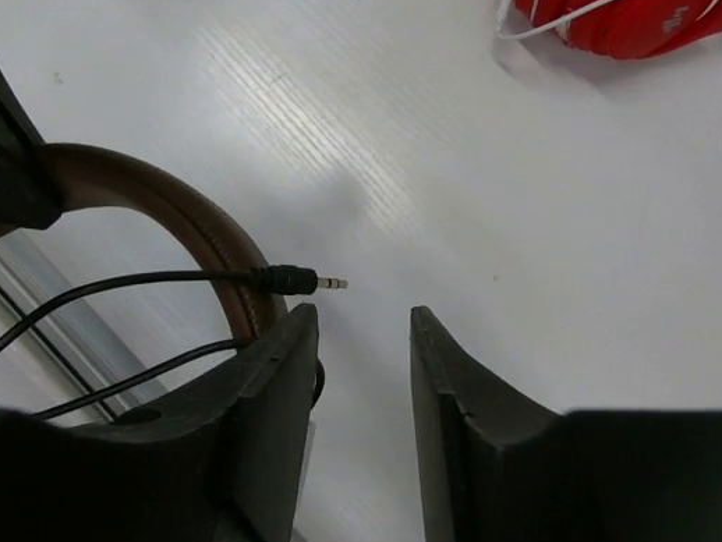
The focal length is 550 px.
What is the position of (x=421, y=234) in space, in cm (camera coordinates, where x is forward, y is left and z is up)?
(33.6, -3.7, 2.3)

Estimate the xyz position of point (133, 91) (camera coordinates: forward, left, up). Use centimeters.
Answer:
(34.8, 14.5, 11.5)

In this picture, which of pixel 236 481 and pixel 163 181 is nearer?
pixel 236 481

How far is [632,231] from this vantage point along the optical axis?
32.8 centimetres

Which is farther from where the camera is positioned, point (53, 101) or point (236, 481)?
point (53, 101)

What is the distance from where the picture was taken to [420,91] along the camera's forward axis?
0.337 metres

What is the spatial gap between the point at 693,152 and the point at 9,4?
1.467ft

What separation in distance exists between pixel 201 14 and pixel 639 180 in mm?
295

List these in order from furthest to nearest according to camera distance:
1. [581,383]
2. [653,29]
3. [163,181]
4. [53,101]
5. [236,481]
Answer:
[53,101] → [581,383] → [653,29] → [163,181] → [236,481]

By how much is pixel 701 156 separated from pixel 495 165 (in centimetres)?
12.8

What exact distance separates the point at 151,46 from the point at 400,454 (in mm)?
301

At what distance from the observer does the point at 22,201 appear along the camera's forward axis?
6.94 inches

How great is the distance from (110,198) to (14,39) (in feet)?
0.874

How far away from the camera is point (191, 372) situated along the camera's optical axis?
34.7 cm

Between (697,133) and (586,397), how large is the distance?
0.584 feet

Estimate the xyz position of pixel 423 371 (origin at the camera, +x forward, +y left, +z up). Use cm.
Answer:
(10.0, -1.1, -1.8)

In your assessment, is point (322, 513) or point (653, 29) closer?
point (653, 29)

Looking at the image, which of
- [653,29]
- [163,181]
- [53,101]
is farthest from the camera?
[53,101]

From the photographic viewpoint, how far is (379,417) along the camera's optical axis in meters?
0.337

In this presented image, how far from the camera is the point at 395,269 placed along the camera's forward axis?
33.7cm

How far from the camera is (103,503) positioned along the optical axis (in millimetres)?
43

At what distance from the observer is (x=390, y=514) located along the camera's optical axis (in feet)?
1.105

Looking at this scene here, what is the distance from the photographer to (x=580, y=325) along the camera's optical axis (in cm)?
33.0
